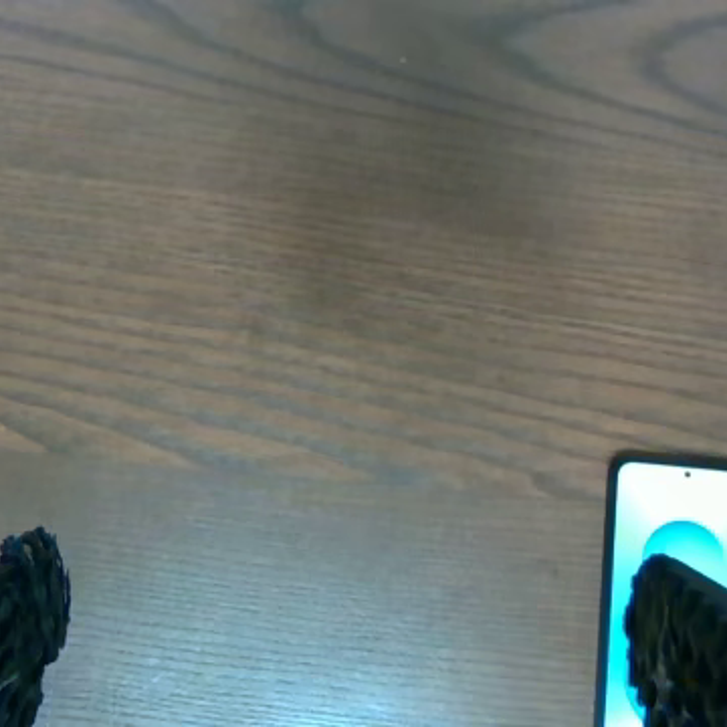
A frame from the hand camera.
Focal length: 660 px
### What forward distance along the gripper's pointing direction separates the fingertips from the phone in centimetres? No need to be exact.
That'd be 19cm.

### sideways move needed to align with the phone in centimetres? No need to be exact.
Looks like 17cm to the right.

